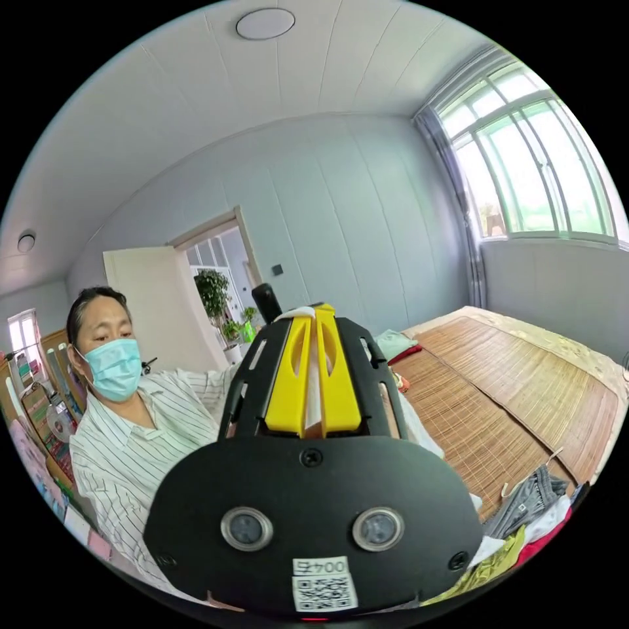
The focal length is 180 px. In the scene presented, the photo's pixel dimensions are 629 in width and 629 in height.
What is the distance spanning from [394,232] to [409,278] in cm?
56.9

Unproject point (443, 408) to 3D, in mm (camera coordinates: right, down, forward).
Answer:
(616, 435, 688)

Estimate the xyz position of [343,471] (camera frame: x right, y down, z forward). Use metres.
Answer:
(0.008, 0.043, 0.041)

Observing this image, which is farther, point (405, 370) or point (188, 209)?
point (188, 209)

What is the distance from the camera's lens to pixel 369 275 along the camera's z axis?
1.968 meters

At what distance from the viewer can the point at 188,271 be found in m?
2.079

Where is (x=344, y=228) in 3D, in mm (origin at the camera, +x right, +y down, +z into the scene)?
(314, -967, 1829)

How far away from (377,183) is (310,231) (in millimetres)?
1026

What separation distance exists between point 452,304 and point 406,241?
1.130m

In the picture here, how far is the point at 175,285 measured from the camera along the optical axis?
174.2 centimetres

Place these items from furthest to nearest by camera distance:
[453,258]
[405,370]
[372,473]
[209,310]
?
[209,310]
[453,258]
[405,370]
[372,473]

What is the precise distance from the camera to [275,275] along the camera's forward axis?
73.97 inches

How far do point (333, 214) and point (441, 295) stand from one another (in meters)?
1.721

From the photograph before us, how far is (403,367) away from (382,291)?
114.1 cm

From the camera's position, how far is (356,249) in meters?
1.891

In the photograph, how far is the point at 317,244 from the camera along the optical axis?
6.051 feet

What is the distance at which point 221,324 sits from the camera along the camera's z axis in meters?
3.101

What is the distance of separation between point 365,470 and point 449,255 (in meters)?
2.777

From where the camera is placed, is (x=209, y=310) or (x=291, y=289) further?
(x=209, y=310)

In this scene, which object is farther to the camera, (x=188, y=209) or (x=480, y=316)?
(x=188, y=209)

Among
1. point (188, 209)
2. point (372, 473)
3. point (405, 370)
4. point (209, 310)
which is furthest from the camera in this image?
point (209, 310)

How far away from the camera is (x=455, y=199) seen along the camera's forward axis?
1693mm

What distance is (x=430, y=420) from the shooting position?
0.662 metres
